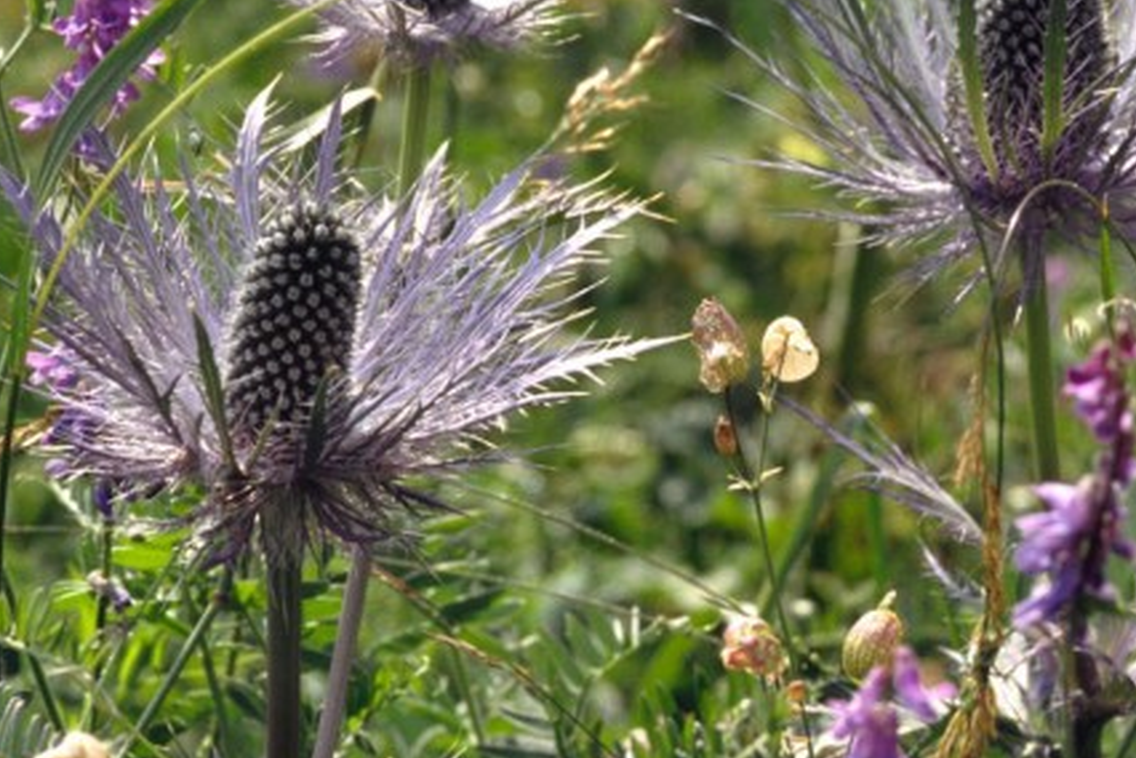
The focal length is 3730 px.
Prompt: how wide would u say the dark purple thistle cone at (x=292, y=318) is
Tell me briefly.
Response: That'd be about 2.2 cm.

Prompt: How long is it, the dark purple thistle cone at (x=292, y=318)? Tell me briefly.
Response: Somewhere around 4.3 cm.

